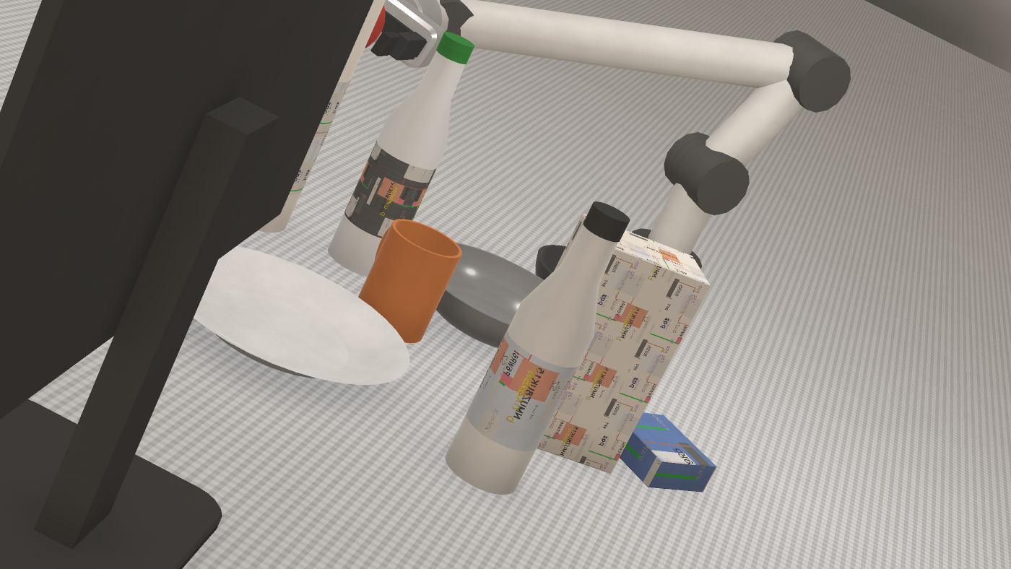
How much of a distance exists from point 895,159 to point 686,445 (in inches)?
79.25

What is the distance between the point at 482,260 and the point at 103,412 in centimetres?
76.0

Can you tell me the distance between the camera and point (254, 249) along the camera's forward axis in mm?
1609

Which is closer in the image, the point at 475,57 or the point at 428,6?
the point at 428,6

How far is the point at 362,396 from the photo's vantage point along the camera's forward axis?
4.690 ft

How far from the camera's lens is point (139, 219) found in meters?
0.942

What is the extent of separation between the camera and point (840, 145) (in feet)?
10.933

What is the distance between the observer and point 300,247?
166.3cm

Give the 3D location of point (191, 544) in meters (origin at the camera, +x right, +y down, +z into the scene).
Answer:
(-0.190, 0.158, 1.103)

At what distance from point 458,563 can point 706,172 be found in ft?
2.774

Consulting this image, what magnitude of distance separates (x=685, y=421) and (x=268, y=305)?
42.6cm

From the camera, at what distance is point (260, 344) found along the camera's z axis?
1423mm

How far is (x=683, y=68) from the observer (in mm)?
2008

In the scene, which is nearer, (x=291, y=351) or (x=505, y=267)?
(x=291, y=351)

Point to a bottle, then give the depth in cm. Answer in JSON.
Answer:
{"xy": [401, 159], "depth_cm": 162.9}

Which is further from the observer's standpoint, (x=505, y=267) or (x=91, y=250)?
(x=505, y=267)

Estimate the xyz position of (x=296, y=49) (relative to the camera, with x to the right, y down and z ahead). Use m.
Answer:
(-0.126, -0.141, 1.096)

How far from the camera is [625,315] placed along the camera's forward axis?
1450 mm
